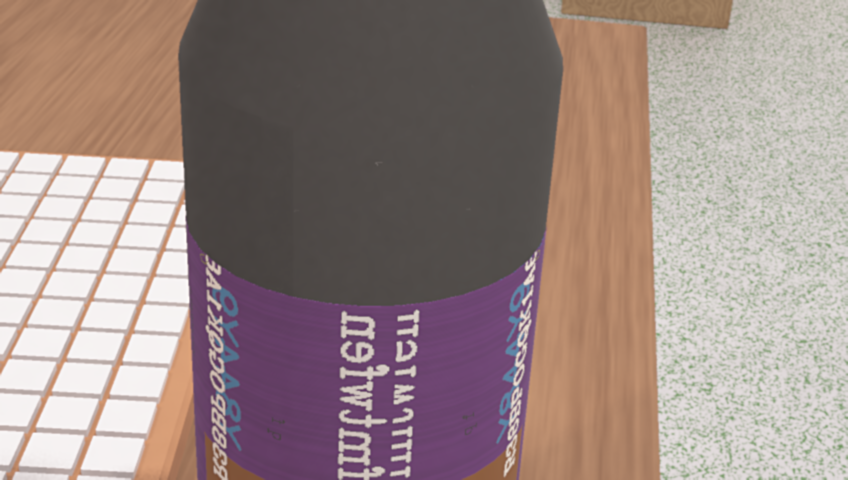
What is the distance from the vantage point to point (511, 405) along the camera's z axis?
28.5 centimetres

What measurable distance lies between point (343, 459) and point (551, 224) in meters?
0.331

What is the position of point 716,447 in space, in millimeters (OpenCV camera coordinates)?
(357, 253, 1628)

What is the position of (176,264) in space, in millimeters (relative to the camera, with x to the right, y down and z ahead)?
(-95, 9, 512)

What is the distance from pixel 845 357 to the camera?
181.0 centimetres

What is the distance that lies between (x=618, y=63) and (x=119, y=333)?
37.7cm

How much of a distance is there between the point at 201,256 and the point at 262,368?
0.083ft

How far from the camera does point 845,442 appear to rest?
5.412ft

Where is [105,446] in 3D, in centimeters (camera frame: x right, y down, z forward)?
(-9.9, 6.4, 41.7)

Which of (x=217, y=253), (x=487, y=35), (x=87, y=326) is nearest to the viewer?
(x=487, y=35)

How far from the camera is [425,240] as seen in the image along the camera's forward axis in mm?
245

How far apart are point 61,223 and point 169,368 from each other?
0.109 meters

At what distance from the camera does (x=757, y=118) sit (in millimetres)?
2474

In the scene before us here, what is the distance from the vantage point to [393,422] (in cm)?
26.5

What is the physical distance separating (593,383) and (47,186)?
0.809 ft

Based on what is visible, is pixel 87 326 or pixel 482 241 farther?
pixel 87 326

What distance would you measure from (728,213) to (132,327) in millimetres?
1774

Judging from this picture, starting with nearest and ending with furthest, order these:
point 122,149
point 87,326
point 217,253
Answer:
point 217,253, point 87,326, point 122,149

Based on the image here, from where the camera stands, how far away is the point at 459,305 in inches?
10.09

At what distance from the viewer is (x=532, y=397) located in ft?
1.569

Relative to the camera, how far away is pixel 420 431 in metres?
0.268

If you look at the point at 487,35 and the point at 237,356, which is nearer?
the point at 487,35

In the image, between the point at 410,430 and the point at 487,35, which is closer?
the point at 487,35
